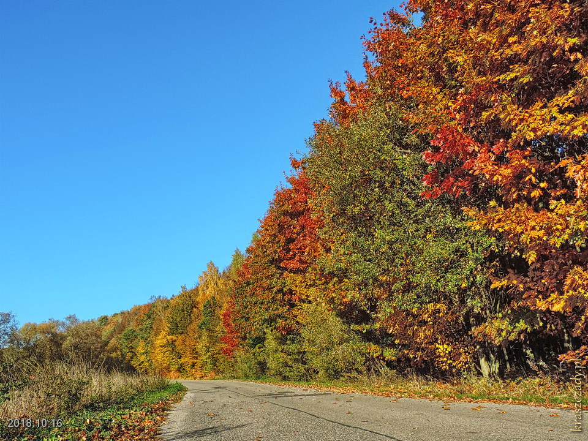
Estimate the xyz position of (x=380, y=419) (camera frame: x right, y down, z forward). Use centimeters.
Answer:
(159, 368, 704)

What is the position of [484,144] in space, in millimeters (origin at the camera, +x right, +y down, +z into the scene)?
(4678, -1861, 9367)

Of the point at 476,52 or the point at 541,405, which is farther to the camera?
the point at 476,52

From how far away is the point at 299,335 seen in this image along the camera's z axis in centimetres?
2581

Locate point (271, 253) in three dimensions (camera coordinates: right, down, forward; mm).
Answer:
(-1594, 2337, 27156)

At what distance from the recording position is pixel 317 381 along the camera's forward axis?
68.4 feet

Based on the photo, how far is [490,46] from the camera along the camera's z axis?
8.97 metres

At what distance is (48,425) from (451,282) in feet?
35.3

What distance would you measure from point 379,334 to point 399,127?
8.30 metres

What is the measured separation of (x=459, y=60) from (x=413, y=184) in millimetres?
4500

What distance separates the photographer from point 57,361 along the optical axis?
1477 cm

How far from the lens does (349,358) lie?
15.9 metres

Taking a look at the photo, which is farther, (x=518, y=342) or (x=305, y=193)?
(x=305, y=193)

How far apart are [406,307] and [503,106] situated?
6.14 meters

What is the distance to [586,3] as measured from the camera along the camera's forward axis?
7.27 metres

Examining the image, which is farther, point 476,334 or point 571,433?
point 476,334

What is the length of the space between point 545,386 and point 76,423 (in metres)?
11.4

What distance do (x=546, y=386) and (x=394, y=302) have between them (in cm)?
426

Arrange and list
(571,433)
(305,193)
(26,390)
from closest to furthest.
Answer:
1. (571,433)
2. (26,390)
3. (305,193)

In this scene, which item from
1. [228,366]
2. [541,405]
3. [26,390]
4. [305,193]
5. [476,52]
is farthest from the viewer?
[228,366]

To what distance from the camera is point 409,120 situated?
12.8m

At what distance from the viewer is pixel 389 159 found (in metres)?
12.9

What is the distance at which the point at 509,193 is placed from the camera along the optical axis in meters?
8.49
